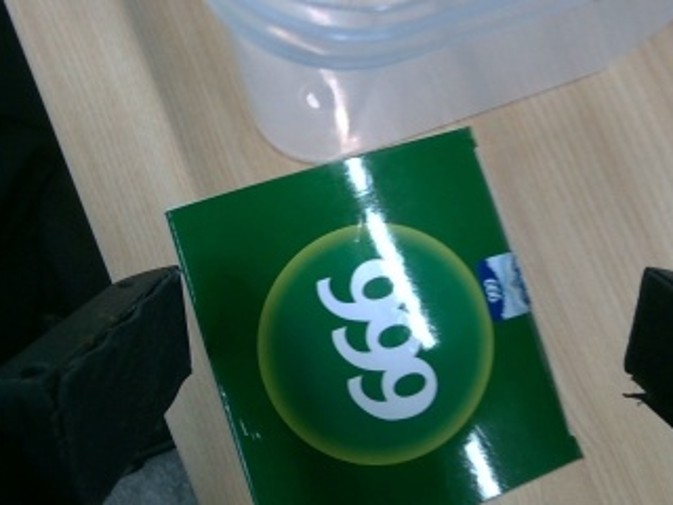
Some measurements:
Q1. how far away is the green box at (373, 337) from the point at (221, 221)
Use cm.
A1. The straight-line distance between the point at (221, 221) and the green box at (373, 337) is 4.4 cm.

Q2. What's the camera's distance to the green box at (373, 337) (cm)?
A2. Relative to the camera, the green box at (373, 337) sits at a depth of 10.5 cm.

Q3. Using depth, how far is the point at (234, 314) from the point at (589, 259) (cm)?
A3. The segment joining the point at (234, 314) and the point at (589, 259) has a length of 15.9 cm.

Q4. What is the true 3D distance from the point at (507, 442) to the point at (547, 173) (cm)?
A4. In the real scene, the point at (507, 442) and the point at (547, 173) are separated by 13.0 cm, point to point.

